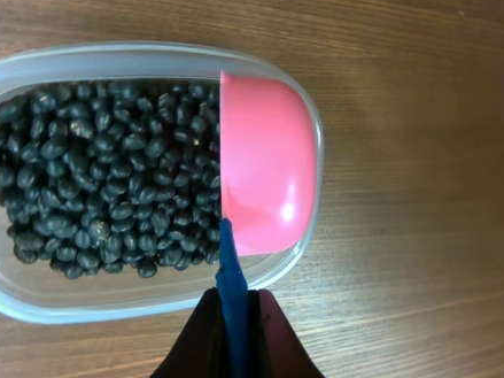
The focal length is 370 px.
The real-world width of the pink scoop @ 268,132 is close to 3cm.
Comparing the bowl @ 32,295 with the pink scoop @ 268,132, the object at greater depth is the bowl.
From the pink scoop @ 268,132 to the bowl @ 32,295 it is 13cm.
Physically, the pink scoop @ 268,132 is about 6cm in length.
